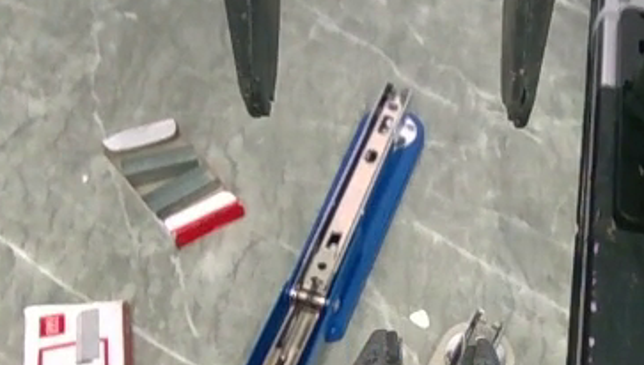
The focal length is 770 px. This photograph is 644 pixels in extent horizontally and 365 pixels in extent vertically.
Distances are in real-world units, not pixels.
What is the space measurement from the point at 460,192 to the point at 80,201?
190 mm

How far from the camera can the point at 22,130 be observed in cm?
43.2

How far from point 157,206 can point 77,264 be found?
4.5cm

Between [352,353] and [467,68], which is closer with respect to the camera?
[352,353]

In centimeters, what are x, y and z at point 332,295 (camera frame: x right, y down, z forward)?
(0.6, 4.9, 33.7)

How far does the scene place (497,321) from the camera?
360 millimetres

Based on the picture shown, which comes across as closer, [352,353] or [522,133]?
[352,353]

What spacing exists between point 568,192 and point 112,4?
295 millimetres

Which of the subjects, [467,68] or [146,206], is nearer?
[146,206]

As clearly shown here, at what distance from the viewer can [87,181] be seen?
0.411 m

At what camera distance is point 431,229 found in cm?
39.6

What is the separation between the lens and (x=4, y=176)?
41.1 cm

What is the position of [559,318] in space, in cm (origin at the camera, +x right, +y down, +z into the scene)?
(11.7, 6.7, 36.1)

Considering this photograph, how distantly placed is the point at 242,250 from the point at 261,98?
22.8 centimetres

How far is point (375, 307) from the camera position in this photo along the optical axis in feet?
1.196

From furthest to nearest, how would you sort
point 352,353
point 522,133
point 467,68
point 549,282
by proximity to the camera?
point 467,68 → point 522,133 → point 549,282 → point 352,353

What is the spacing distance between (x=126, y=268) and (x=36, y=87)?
5.25 inches

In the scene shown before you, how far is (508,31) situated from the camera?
0.158 metres

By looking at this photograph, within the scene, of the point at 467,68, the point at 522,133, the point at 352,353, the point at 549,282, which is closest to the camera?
the point at 352,353

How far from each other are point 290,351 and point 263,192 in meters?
0.110

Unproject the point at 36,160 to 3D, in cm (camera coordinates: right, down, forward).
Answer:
(-13.9, -0.9, 41.9)

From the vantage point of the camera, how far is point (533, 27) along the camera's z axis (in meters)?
0.152

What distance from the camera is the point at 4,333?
1.157 feet
